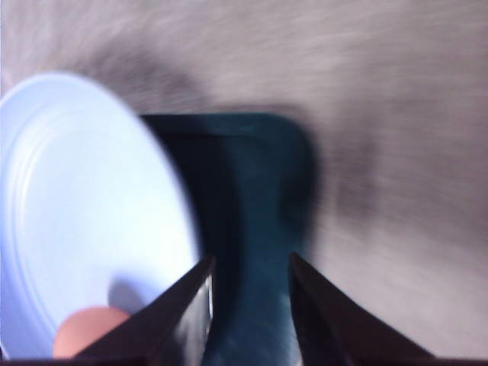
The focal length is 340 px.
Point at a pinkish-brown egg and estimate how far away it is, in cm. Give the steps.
Position in the image: (88, 332)
Edge pixels: (53, 349), (112, 308)
Apparent size = √((112 - 53)² + (349 - 308)²) = 72 px
Actual size ≈ 3.5 cm
Distance = focal length · actual size / apparent size = 340 · 3.5 / 72 = 16.5 cm
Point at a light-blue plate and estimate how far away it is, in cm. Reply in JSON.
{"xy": [75, 191], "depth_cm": 22.0}
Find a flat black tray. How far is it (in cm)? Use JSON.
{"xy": [258, 191], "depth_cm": 15.8}
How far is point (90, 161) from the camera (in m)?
0.205
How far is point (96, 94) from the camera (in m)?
0.168
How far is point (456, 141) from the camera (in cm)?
12.0
